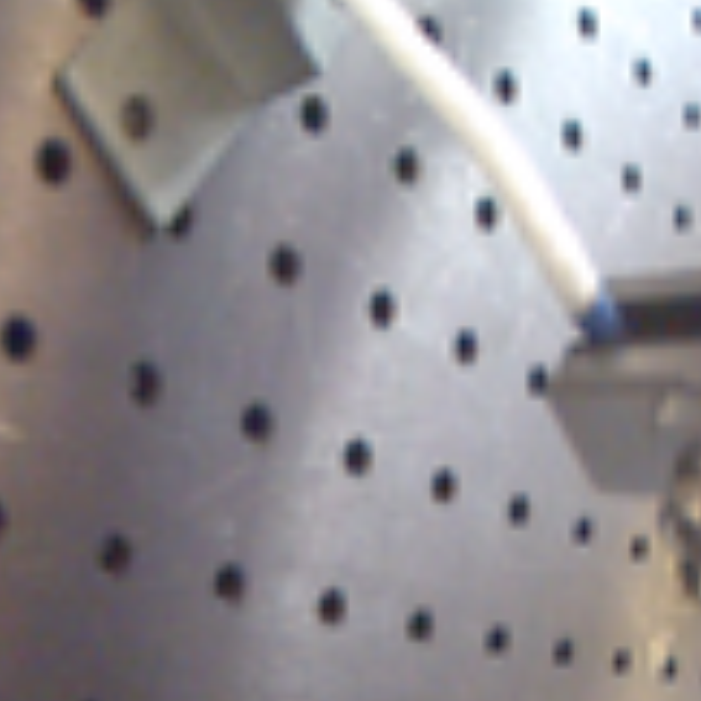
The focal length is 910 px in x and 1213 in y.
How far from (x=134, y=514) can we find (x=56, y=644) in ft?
0.076

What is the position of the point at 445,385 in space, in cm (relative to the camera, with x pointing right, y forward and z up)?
(2.1, 20.4, -0.6)

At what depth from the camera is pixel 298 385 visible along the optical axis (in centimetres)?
18.3

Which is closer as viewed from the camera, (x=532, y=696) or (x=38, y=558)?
(x=38, y=558)

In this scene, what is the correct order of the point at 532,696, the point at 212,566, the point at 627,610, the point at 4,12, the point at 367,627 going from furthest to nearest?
the point at 627,610
the point at 532,696
the point at 367,627
the point at 212,566
the point at 4,12

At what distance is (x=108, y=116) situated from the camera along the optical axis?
15.6 centimetres

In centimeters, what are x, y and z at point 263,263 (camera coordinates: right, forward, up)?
(-1.7, 17.8, 1.3)

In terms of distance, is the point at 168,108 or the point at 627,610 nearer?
the point at 168,108

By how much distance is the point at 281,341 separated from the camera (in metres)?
0.180

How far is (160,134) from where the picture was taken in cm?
16.2

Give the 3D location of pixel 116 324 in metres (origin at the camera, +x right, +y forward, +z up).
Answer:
(-0.042, 0.161, 0.004)

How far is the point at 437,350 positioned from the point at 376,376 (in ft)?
0.056

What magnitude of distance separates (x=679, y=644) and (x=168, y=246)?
18.0cm

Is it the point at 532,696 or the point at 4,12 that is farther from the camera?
the point at 532,696

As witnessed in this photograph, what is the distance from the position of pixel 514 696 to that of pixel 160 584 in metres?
0.098

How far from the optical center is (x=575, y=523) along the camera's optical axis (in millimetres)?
238

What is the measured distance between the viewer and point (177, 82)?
16.3 cm

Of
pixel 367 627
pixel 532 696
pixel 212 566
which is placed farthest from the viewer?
pixel 532 696

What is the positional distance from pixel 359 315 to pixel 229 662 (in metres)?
0.060

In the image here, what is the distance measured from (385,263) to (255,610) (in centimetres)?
6.1

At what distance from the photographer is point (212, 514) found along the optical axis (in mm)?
172

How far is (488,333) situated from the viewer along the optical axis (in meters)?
0.211

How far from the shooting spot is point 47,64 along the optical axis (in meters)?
0.153
